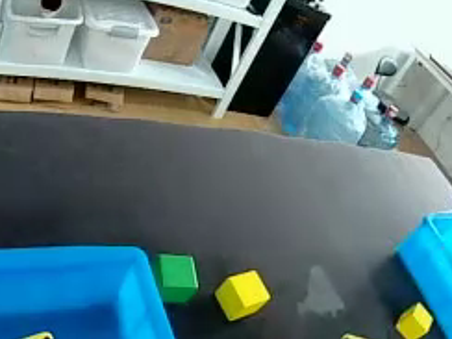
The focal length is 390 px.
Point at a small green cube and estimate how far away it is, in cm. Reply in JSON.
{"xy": [175, 273], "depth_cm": 31.0}
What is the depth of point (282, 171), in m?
0.511
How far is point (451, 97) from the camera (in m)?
2.634
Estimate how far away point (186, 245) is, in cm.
36.5
